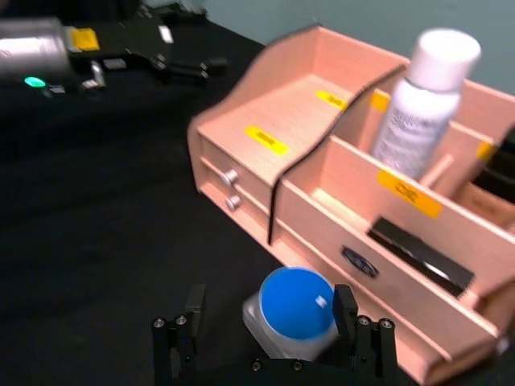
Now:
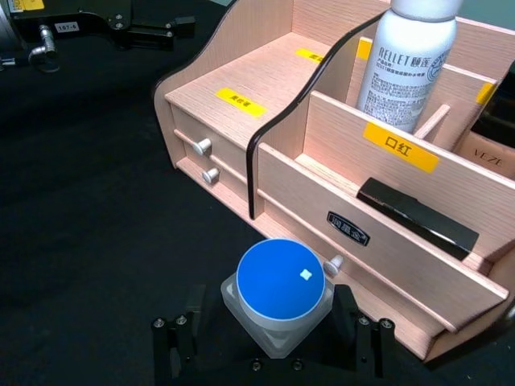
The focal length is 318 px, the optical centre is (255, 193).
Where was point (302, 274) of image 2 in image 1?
[316, 300]
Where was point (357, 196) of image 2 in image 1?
[368, 233]
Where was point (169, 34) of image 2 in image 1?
[204, 74]
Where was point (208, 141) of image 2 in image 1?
[234, 172]
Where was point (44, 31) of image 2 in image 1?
[95, 67]
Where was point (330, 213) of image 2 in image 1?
[343, 247]
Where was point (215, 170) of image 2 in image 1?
[237, 198]
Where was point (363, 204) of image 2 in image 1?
[373, 242]
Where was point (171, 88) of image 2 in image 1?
[203, 122]
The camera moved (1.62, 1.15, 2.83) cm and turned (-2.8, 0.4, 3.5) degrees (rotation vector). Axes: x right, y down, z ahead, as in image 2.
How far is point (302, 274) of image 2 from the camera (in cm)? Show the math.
Same point in image 1: (316, 300)
Lens distortion: small
Without the rotation = (316, 300) rotated by (2.8, -0.4, -3.5) degrees = (319, 279)
Disparity in x = 319 − 302 = 17 px
Pixels from centre = 319 − 255 = 64 px
Depth = (focal length × move right − pixels from centre × move ahead) / disparity = (318 × 1.62 − 64 × 2.83) / 17 = (515.16 − 181.12) / 17 = 334.04 / 17 = 19.6 cm
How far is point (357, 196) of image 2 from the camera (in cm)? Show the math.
Same point in image 1: (368, 233)
Lens distortion: small
Without the rotation = (368, 233) rotated by (2.8, -0.4, -3.5) degrees = (367, 210)
Disparity in y = 210 − 196 = 14 px
Pixels from centre = 210 − 193 = 17 px
Depth = (focal length × move down − pixels from centre × move ahead) / disparity = (318 × 1.15 − 17 × 2.83) / 14 = (365.7 − 48.11) / 14 = 317.59 / 14 = 22.7 cm
